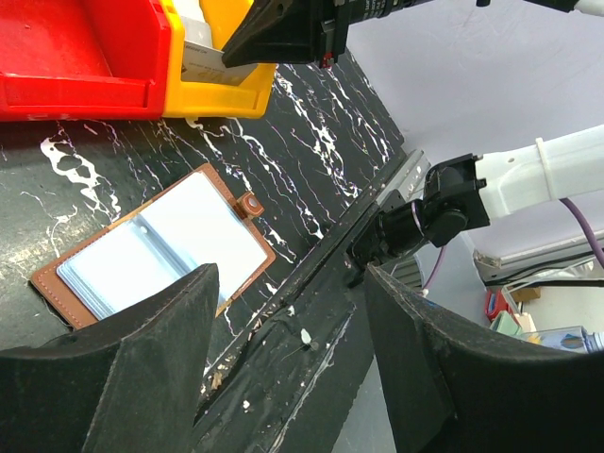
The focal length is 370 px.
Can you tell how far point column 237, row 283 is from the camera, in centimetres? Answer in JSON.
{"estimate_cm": 30.5}
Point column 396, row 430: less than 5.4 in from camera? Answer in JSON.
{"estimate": true}
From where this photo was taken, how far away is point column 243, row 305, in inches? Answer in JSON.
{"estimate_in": 12.7}
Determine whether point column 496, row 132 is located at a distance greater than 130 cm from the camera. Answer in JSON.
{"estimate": false}
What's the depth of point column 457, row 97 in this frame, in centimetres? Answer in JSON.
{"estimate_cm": 65.3}
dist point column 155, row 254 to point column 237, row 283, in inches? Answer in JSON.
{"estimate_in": 2.8}
